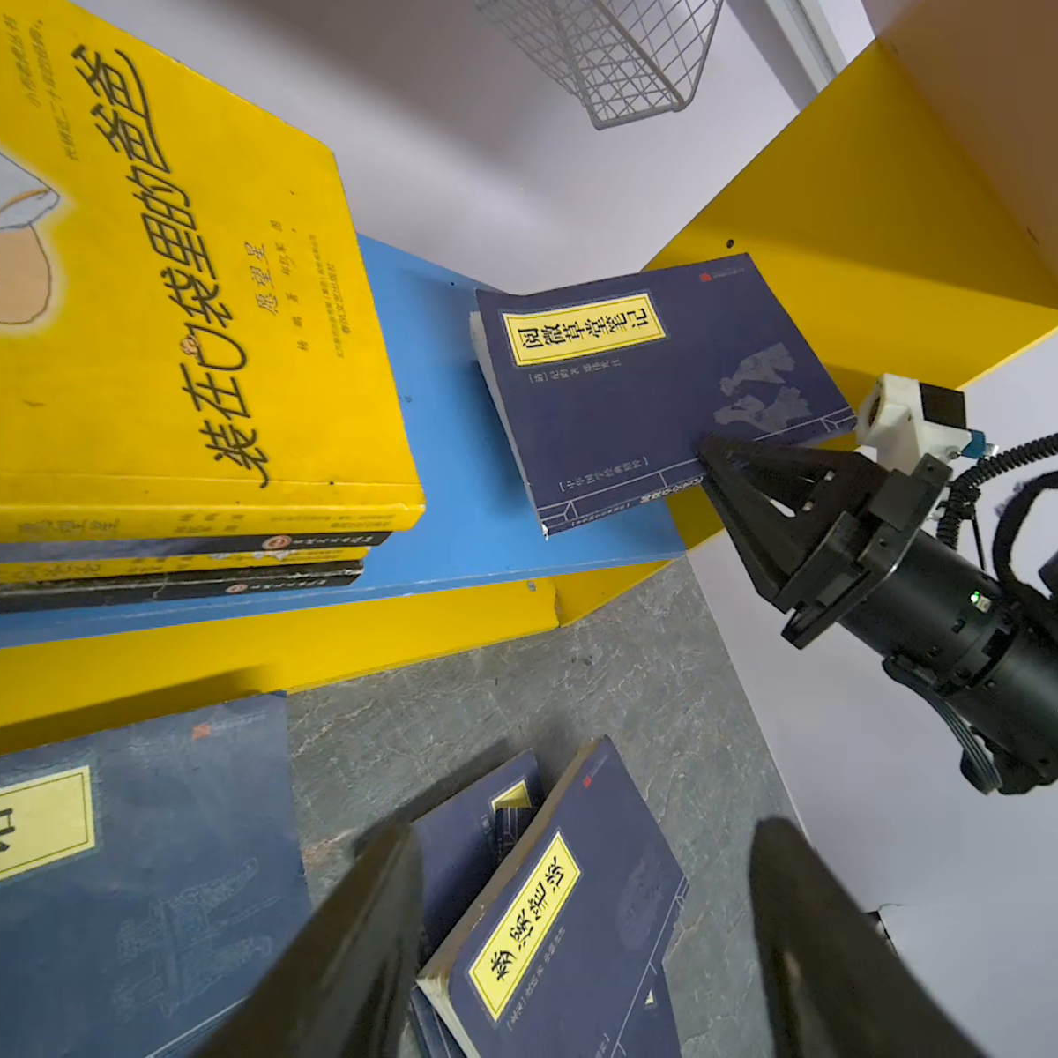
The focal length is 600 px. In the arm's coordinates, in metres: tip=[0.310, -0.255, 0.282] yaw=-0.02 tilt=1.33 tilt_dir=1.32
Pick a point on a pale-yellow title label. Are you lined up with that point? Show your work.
Pale-yellow title label: at (587, 331)
Going straight down, the gripper lands at: (118, 1020)
Offset right in the image ≈ 0.045 m
Offset up in the image ≈ 0.258 m
Image right, in the arm's axes = (cos(yaw), sin(yaw)) = (cos(-0.02), sin(-0.02)) = (1.000, -0.020)
Image up, in the arm's axes = (-sin(yaw), cos(yaw)) = (0.020, 1.000)
Move = offset right × image right + offset up × image up = 0.045 × (1.000, -0.020) + 0.258 × (0.020, 1.000) = (0.050, 0.257) m
Goal = tip + move = (0.310, -0.255) + (0.050, 0.257) = (0.360, 0.002) m
Distance to move = √(0.050² + 0.257²) = 0.262 m
Lined up (within 0.02 m)? 0.262 ≥ 0.02, so no
